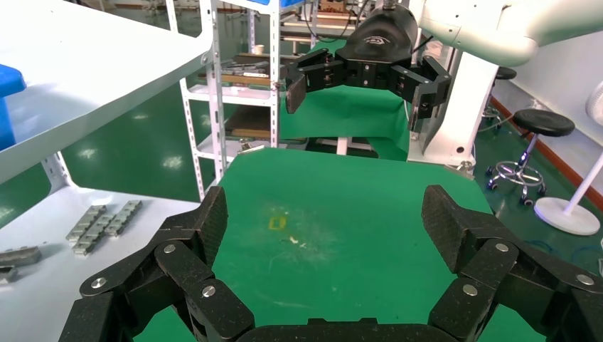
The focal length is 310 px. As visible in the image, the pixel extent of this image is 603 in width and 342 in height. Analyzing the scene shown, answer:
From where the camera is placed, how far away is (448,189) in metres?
0.765

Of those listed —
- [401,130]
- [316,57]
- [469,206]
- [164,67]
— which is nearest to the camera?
[316,57]

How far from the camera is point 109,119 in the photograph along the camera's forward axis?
362 millimetres

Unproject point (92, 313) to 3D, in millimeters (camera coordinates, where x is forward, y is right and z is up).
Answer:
(82, -56, -37)

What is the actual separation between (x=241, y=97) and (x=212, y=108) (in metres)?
0.978

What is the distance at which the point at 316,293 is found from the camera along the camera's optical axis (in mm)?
483

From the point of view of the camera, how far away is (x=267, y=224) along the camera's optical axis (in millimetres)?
609

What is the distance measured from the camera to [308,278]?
0.506 metres

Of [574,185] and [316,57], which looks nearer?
[316,57]

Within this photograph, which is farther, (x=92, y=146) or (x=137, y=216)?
(x=92, y=146)

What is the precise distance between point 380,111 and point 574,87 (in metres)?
2.676

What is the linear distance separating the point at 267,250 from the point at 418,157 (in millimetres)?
2195

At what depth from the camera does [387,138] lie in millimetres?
1604

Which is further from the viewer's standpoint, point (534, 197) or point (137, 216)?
point (534, 197)

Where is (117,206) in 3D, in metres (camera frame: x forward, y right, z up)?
(0.811, -0.486, -0.083)

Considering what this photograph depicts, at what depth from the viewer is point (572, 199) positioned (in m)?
2.246

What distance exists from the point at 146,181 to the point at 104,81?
215.1cm

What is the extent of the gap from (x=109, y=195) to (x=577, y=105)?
3747mm

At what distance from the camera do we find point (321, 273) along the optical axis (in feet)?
1.696

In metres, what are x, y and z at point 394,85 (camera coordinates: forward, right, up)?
(0.317, 0.095, 0.092)

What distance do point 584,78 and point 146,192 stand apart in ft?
12.824

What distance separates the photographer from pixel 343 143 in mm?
1747

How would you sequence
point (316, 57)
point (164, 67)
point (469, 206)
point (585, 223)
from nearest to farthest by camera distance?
1. point (316, 57)
2. point (164, 67)
3. point (469, 206)
4. point (585, 223)
